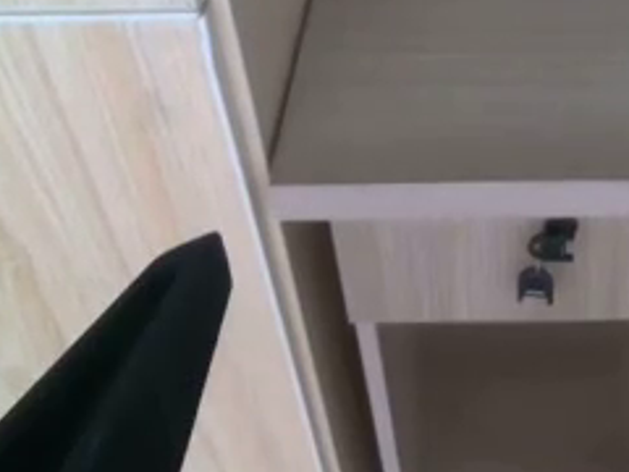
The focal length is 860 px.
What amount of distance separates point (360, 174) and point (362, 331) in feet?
0.555

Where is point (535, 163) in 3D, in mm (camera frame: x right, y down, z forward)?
(132, -42, 505)

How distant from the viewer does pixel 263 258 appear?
0.567 meters

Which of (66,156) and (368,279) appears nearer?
(66,156)

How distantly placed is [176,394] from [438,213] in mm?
411

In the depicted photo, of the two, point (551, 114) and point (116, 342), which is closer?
point (116, 342)

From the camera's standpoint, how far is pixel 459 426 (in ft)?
3.413

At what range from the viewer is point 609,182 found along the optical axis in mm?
486

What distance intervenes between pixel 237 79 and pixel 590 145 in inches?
8.30

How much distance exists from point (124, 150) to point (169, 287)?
41.2 centimetres

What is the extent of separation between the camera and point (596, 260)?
0.547 meters

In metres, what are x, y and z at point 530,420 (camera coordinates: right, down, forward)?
(0.268, 0.233, 1.029)

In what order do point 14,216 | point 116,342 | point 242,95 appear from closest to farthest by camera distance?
point 116,342 < point 242,95 < point 14,216

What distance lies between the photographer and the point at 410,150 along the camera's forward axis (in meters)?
0.527

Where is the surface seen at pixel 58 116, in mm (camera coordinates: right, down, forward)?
(-136, -63, 510)

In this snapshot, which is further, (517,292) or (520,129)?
(517,292)

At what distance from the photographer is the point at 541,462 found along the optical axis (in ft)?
3.259

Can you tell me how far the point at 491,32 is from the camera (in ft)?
1.977

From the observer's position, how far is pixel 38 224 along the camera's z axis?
569 mm

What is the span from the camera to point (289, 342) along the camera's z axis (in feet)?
2.054

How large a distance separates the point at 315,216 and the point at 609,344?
691 mm

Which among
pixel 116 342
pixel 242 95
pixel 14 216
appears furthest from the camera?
pixel 14 216

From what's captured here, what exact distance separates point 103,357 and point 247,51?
16.02 inches
